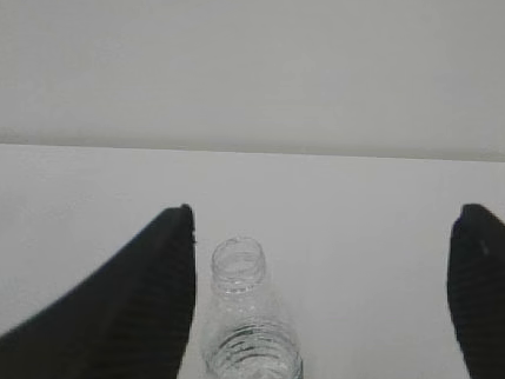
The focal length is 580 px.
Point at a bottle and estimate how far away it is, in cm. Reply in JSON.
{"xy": [251, 350], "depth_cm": 33.9}
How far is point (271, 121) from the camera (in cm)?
67.0
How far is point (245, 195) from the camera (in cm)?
61.3
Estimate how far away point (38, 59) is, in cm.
64.5
